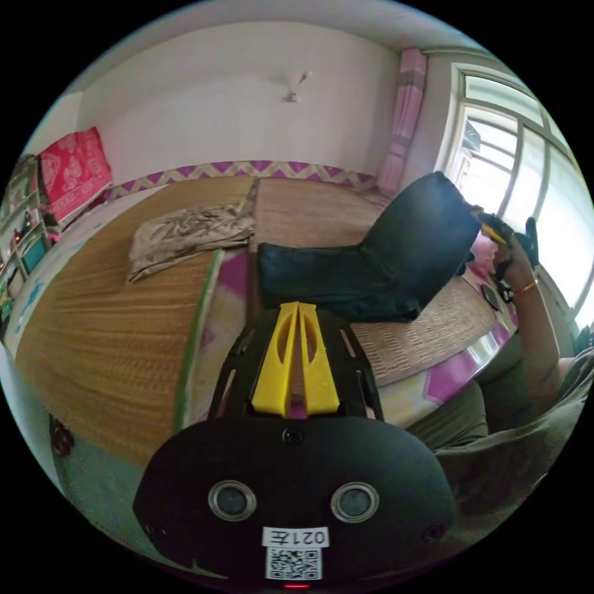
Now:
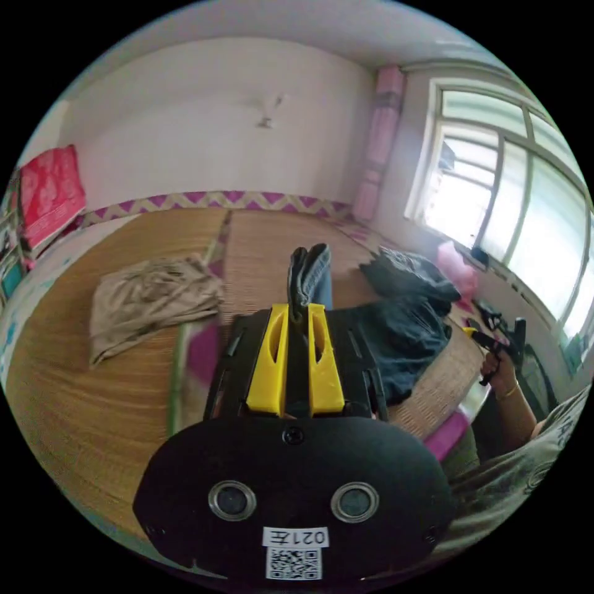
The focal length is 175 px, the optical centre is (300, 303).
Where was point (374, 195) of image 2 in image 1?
[399, 169]
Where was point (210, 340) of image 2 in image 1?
[240, 263]
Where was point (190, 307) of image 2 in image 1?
[226, 237]
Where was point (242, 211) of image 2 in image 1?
[268, 179]
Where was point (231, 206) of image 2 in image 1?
[258, 175]
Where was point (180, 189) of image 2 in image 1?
[208, 159]
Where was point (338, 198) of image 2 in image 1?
[363, 170]
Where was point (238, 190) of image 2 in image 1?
[265, 159]
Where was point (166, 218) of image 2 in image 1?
[195, 184]
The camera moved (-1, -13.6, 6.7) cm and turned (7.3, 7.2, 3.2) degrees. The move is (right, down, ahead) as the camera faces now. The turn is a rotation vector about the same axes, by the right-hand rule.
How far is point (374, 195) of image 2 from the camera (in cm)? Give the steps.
In image 1: (399, 169)
Lens distortion: too large to triangulate
Depth by eye ≈ 163.3 cm
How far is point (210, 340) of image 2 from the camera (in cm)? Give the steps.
In image 1: (240, 263)
Lens distortion: too large to triangulate
Depth by eye ≈ 39.6 cm
